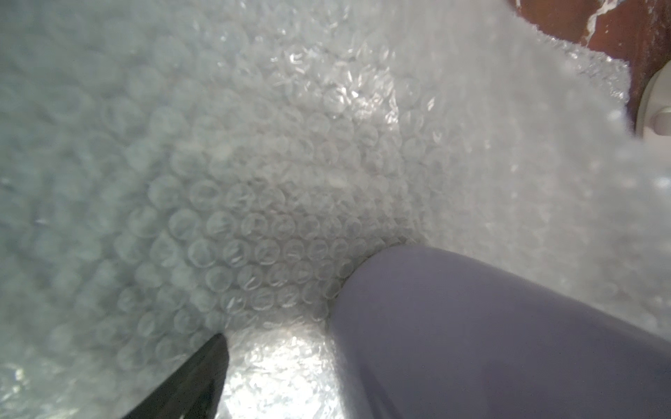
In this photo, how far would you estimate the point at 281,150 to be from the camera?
9.4 cm

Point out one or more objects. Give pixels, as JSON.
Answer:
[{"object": "lavender mug", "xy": [490, 326]}]

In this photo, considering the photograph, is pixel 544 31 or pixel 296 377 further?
pixel 544 31

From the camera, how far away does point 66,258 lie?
0.07 metres

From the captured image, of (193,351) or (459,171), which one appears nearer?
(193,351)

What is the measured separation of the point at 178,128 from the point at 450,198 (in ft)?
0.42

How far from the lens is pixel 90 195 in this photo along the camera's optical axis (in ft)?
0.24

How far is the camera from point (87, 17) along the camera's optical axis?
0.07 metres

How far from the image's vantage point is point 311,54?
93mm

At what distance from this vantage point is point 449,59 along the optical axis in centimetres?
11.7

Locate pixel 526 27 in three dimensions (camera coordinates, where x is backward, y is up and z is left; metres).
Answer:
(-0.134, 0.097, -0.110)

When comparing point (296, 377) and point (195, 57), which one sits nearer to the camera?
point (195, 57)

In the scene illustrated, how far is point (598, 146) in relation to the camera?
0.18 m

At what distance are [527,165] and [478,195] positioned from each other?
0.04m

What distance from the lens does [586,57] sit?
15.8cm

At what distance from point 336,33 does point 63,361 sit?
14.7 cm

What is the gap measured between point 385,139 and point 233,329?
102 mm

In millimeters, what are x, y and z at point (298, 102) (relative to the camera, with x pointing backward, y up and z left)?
(-94, 40, 14)
